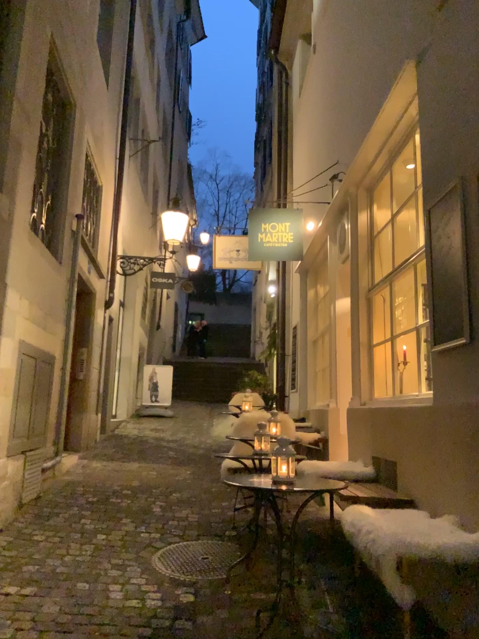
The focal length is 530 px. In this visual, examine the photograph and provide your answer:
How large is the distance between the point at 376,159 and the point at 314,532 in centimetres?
291

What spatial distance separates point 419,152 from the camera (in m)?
2.78

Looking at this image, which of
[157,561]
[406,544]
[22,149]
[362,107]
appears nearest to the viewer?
[406,544]

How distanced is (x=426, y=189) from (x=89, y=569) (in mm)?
2916

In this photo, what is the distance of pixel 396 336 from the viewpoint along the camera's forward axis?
3959mm

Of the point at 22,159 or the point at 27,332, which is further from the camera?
the point at 27,332

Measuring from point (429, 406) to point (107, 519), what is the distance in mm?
2712

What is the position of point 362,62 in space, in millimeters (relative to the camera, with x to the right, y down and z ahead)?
(960, -1949, 4164)

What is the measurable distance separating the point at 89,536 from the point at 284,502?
148 cm

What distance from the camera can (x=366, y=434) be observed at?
4.00 metres

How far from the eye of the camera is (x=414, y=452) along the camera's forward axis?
298 cm

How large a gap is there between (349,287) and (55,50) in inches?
130

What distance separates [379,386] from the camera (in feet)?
13.7

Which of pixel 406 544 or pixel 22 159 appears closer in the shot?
pixel 406 544

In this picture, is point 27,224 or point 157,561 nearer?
point 157,561

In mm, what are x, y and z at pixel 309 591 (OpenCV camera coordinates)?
(380, 1497, 2869)

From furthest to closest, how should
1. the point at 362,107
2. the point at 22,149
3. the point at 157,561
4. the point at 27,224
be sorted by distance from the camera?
the point at 362,107, the point at 27,224, the point at 22,149, the point at 157,561

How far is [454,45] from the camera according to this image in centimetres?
257

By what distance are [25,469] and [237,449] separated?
1.74 meters

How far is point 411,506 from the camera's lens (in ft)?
9.61

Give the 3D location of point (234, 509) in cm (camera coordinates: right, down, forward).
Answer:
(-3, 170, 463)

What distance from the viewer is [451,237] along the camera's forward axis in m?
2.60

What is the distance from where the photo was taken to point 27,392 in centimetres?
429
